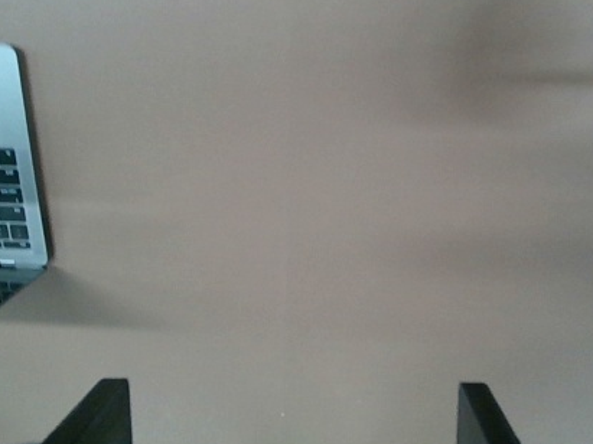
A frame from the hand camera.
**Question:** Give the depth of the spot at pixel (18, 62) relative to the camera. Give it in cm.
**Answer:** 50.0 cm

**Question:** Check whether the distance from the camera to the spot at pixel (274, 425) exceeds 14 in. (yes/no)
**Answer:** Yes

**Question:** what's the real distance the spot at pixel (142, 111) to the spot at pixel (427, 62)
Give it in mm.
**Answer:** 257 mm

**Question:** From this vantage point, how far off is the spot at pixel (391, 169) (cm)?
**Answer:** 50.4 cm

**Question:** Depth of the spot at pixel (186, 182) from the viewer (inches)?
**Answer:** 20.8 in

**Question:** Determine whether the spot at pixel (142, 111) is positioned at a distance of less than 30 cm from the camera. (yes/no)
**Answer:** No

